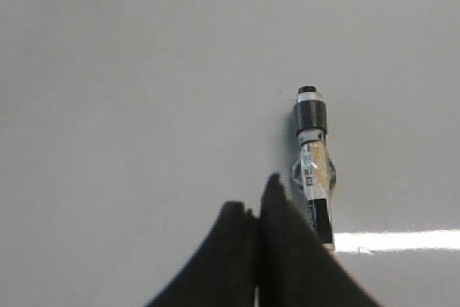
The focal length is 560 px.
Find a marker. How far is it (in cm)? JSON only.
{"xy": [313, 171], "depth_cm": 37.2}
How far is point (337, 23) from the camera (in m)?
0.431
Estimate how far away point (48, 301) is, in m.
0.374
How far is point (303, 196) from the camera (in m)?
0.383
